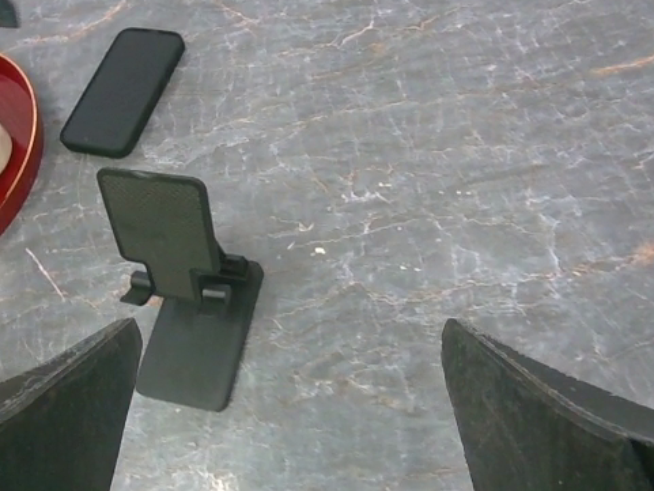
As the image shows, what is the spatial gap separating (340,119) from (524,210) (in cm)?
17.0

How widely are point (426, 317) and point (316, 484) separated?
13.4 cm

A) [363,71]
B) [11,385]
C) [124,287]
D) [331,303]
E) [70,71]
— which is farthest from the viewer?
[70,71]

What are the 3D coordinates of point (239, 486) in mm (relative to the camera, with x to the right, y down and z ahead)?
(-57, 156, 338)

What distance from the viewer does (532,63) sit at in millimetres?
470

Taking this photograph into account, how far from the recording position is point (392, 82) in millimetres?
479

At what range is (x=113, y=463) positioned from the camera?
5.01 inches

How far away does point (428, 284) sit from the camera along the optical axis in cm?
38.8

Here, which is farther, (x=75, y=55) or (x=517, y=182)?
(x=75, y=55)

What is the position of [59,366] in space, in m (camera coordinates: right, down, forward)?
(-0.055, 0.025, 0.105)

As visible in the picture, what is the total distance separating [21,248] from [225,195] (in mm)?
185

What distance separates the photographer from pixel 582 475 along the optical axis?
7.9 centimetres

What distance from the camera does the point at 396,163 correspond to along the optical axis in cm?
43.9

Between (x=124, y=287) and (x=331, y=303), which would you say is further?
(x=124, y=287)

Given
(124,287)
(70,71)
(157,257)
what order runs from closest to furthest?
1. (157,257)
2. (124,287)
3. (70,71)

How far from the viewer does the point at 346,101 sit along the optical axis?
475 mm

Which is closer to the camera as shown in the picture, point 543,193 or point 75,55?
point 543,193

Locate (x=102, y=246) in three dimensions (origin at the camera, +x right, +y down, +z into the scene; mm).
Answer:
(-188, 1, 435)

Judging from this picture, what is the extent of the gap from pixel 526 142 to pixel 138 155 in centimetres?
33.3

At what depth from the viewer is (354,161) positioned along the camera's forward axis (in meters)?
0.445

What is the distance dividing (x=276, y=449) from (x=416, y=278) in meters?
0.155

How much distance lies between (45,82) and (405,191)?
391 mm

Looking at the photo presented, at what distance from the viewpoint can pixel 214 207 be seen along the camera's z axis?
1.444ft
